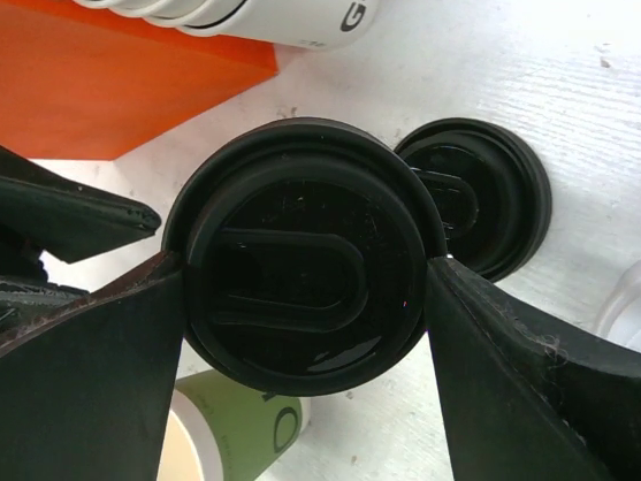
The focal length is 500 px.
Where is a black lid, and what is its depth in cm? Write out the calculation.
Pixel: (477, 167)
Endpoints: (448, 119), (524, 262)
Span in pixels = sqrt((524 - 448)^2 + (262 - 119)^2) = 162 px
Physical span ≈ 7.8 cm
Distance = focal length * physical span / span in pixels = 500 * 7.8 / 162 = 24.1 cm
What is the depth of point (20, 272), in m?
0.23
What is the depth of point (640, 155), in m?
0.23
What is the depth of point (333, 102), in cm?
31.9
